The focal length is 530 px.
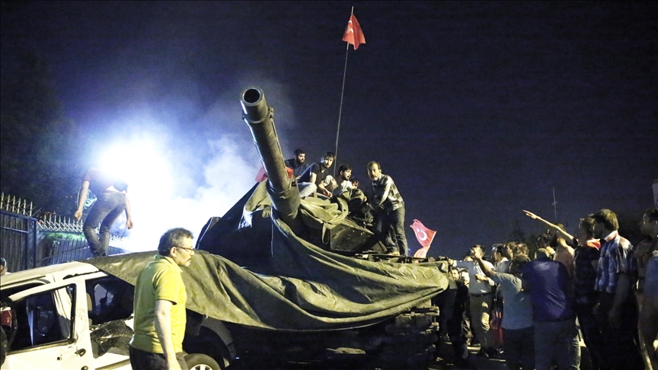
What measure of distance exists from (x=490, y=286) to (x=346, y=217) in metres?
3.49

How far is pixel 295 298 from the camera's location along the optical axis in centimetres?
626

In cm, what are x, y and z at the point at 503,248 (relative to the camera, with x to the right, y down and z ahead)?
(323, 118, 985)

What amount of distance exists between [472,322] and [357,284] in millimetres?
4515

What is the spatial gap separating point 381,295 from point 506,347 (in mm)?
1954

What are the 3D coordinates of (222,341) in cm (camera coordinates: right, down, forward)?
(-121, 178, 604)

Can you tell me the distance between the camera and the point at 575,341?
20.0 feet

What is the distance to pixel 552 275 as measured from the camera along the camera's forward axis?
6.22 metres

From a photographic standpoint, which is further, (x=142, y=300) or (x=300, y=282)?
(x=300, y=282)

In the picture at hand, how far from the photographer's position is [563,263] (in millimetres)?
7445

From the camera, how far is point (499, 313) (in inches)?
404

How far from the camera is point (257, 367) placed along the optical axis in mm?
7031

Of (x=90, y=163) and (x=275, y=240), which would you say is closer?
(x=275, y=240)

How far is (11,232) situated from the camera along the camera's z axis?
983 cm

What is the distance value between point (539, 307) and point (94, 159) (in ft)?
87.8

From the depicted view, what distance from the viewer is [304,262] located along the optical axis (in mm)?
6770

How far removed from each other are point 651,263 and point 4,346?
5817mm

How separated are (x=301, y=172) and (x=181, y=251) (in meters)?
6.33

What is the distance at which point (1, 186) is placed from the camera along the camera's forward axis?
23062mm

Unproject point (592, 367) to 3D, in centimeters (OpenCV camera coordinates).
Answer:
(322, 223, 649)

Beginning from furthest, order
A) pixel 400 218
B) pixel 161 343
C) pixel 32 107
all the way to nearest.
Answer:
pixel 32 107
pixel 400 218
pixel 161 343

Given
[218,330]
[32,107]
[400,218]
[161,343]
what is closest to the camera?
[161,343]

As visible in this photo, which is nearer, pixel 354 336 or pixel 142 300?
pixel 142 300
